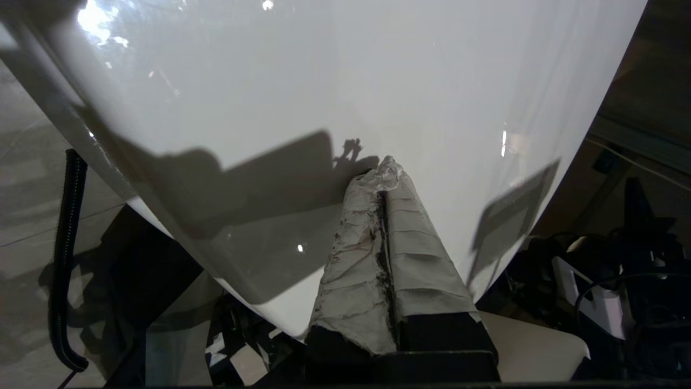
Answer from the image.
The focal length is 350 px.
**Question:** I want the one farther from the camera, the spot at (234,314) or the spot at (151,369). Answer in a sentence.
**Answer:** Looking at the spot at (234,314) and the spot at (151,369), the one further back is the spot at (234,314).

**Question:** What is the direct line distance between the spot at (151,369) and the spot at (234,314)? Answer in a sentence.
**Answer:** Taking depth into account, the spot at (151,369) and the spot at (234,314) are 0.163 meters apart.

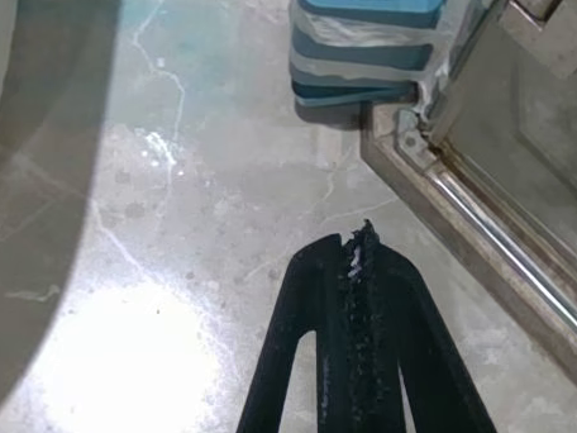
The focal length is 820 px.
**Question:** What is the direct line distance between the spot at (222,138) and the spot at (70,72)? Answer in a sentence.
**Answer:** Taking depth into account, the spot at (222,138) and the spot at (70,72) are 0.146 meters apart.

